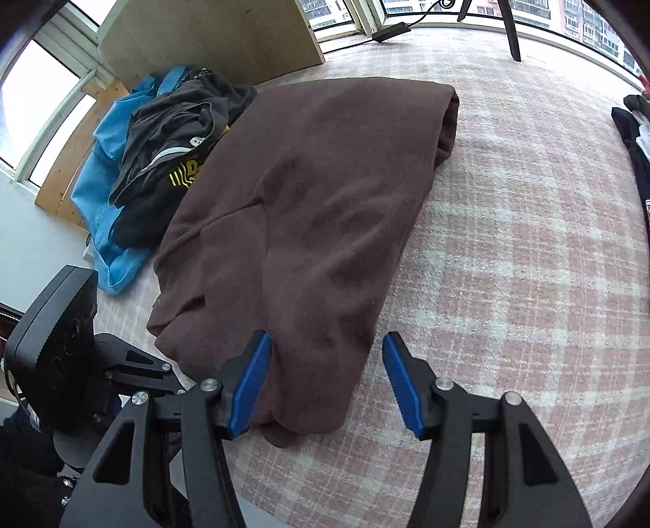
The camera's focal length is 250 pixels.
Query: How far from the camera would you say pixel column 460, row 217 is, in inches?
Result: I'd say 5.6 in.
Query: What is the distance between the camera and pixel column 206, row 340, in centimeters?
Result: About 15.8 cm.
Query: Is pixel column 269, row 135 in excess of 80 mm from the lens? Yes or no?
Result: Yes
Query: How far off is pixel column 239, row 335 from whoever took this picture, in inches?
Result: 5.9 in or so.
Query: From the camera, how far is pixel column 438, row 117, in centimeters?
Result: Around 12.5 cm.
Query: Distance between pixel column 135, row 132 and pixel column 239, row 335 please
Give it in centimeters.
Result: Roughly 32.8 cm in a straight line.
